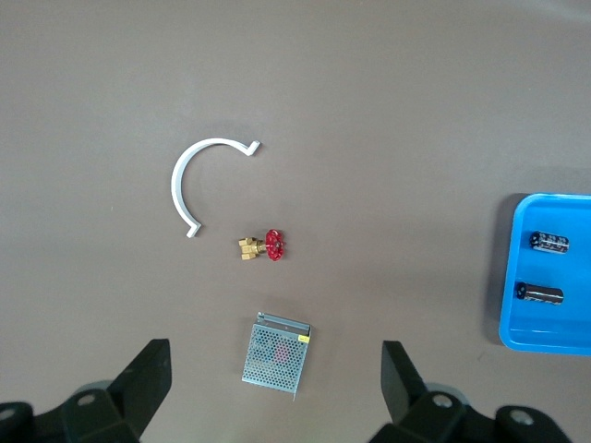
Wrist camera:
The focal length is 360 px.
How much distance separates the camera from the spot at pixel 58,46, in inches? 23.7 in
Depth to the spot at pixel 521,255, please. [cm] 59.8 cm
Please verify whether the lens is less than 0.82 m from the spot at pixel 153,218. Yes
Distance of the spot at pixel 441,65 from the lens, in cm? 56.7 cm
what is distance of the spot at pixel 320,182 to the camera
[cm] 60.6 cm
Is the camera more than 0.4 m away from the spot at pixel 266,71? Yes
